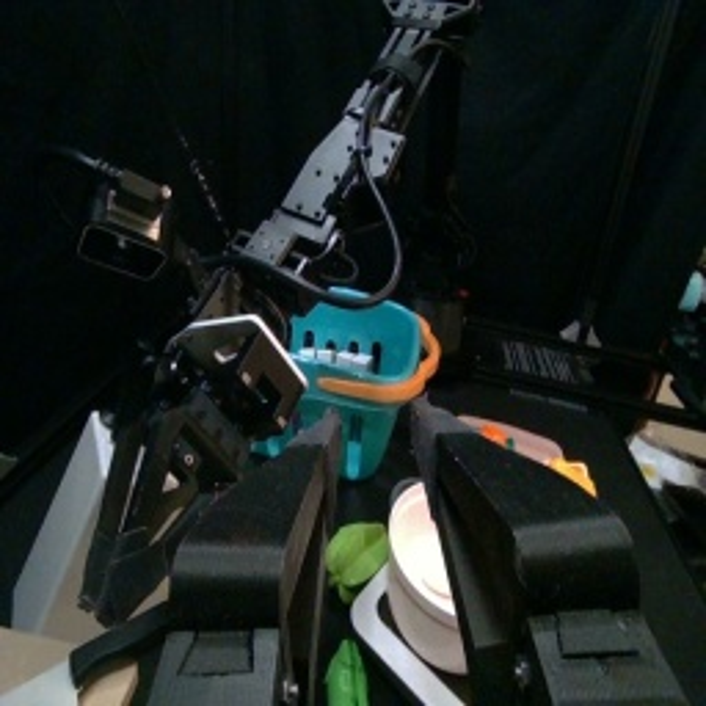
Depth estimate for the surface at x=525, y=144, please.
It's 31.3 inches away.
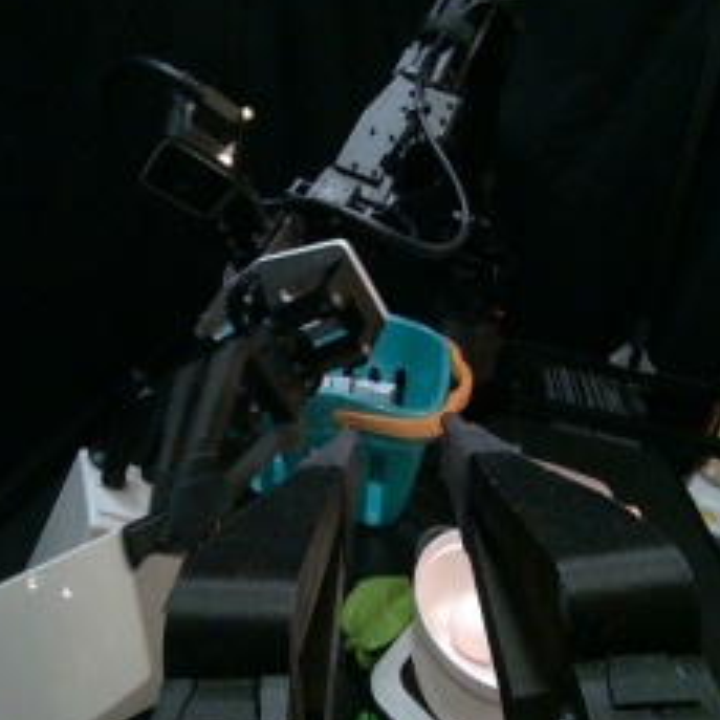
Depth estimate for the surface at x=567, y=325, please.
It's 34.7 inches away.
